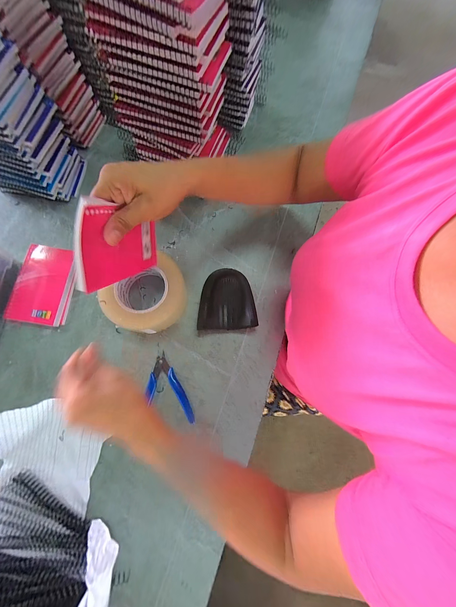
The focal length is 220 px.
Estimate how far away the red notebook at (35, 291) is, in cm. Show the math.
Endpoints: (52, 247), (33, 324)
True size ≈ 13.6 cm
Apparent size = sqrt((52 - 33)^2 + (324 - 247)^2) = 79 px
Distance from the camera = focal length * true size / apparent size = 220 * 13.6 / 79 = 37.9 cm
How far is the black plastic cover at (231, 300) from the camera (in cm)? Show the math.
Endpoints: (227, 268), (227, 331)
True size ≈ 11.0 cm
Apparent size = 331 - 268 = 63 px
Distance from the camera = focal length * true size / apparent size = 220 * 11.0 / 63 = 38.4 cm
